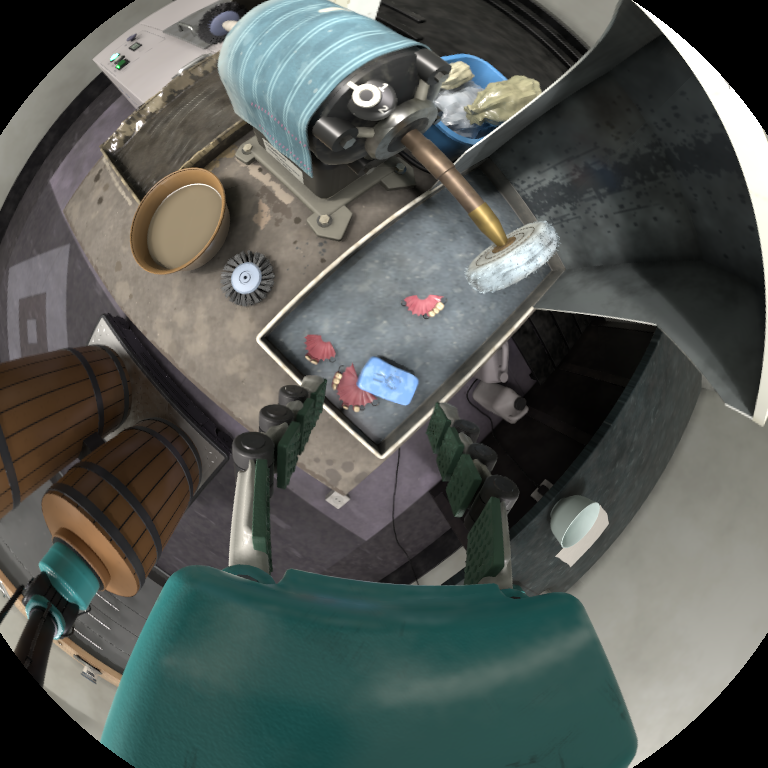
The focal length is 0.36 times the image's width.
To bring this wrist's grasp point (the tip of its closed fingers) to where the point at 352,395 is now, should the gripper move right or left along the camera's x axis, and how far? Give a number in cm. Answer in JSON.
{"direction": "left", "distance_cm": 3.3}

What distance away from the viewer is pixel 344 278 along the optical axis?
0.28m

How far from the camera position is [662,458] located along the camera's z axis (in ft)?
2.18

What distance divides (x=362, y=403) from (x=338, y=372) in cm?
4.6

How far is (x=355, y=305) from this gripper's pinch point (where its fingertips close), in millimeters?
182

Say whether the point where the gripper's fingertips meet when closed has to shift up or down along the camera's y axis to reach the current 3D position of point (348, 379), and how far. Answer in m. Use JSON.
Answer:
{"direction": "up", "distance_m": 0.025}

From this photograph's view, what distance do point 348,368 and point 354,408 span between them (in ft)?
0.15

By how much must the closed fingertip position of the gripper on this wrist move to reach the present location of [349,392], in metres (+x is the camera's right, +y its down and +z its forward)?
(-0.036, -0.010, 0.162)

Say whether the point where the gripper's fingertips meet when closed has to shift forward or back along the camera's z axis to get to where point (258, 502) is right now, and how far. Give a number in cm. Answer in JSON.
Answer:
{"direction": "back", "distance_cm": 8.5}

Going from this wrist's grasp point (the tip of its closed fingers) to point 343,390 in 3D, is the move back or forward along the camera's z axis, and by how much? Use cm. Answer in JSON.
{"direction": "forward", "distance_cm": 15.9}

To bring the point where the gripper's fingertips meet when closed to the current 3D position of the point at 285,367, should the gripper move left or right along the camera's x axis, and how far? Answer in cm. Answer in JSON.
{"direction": "left", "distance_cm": 9.6}

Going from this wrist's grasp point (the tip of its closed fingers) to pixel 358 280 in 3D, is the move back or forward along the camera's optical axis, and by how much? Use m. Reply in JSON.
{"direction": "forward", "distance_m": 0.140}

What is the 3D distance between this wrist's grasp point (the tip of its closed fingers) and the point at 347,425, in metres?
0.15

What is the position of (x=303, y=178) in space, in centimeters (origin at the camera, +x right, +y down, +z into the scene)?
(-8.2, -21.0, 21.9)

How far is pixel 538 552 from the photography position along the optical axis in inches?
21.45

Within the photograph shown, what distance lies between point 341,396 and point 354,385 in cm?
1.9

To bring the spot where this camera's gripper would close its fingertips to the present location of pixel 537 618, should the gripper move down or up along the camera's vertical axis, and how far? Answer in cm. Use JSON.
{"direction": "down", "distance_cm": 2.3}

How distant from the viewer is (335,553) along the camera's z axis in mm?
1302

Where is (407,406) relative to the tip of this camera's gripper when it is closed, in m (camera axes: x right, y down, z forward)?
(0.032, 0.008, 0.185)

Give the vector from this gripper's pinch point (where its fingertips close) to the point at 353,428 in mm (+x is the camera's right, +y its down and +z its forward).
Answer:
(-31, 31, 159)
